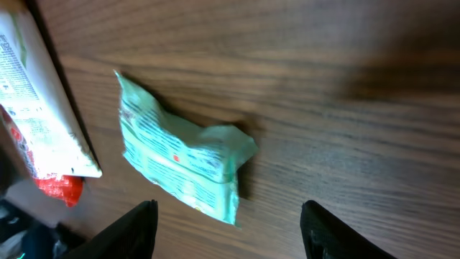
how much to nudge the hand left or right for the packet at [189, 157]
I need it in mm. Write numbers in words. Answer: Twenty-four millimetres left.
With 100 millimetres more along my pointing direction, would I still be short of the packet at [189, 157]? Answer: No.
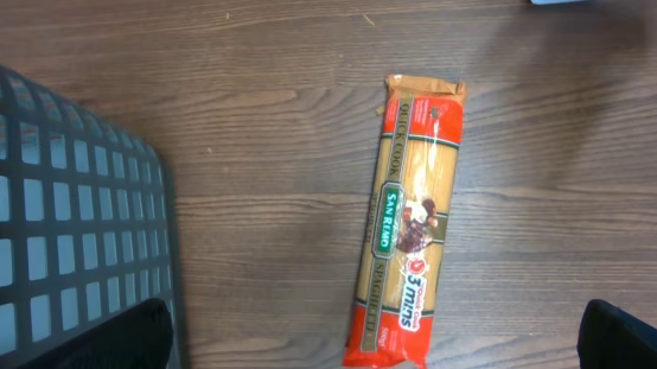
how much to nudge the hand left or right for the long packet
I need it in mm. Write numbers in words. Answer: Forty-two millimetres right.
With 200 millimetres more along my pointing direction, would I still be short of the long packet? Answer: Yes.
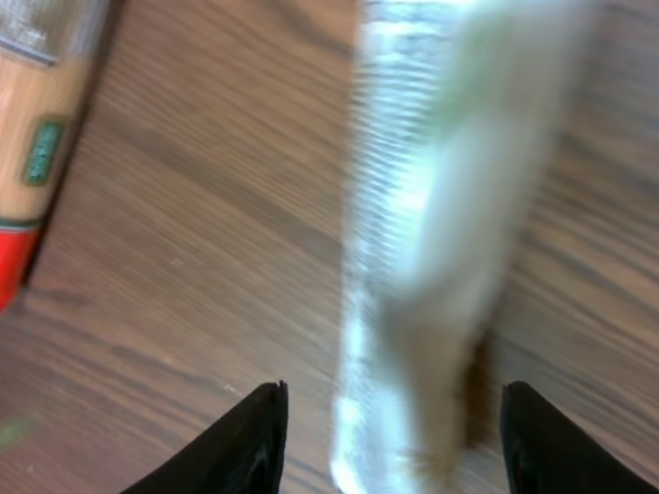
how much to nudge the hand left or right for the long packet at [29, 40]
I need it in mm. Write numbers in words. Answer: One hundred twenty-three millimetres left.
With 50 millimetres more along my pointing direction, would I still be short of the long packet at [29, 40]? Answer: Yes.
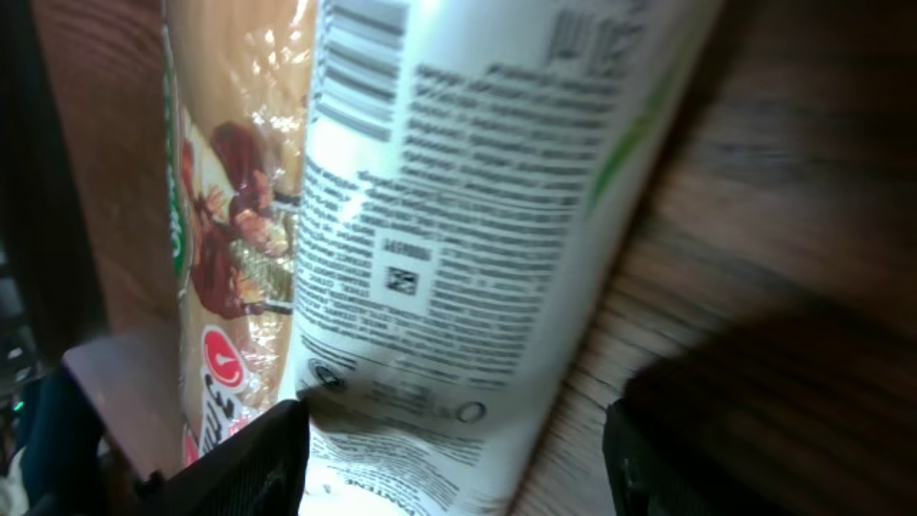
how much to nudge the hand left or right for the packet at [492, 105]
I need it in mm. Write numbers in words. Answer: Five millimetres right.
